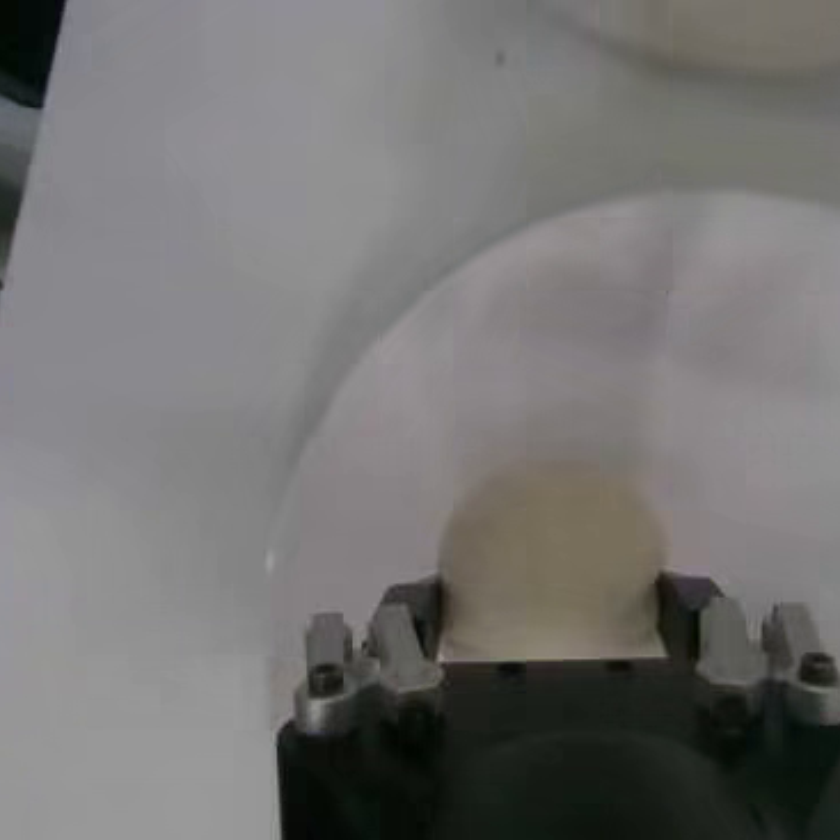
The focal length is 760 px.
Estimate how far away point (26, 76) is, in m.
0.721
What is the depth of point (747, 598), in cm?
28.7
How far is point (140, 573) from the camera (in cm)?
27.8
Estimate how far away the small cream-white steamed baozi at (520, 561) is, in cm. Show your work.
True span ≈ 7.0 cm
Opposite edges: (438, 561), (664, 561)
Span in the image = 664 - 438 = 226 px
Distance = focal length * true span / span in the image = 760 * 7.0 / 226 = 23.5 cm
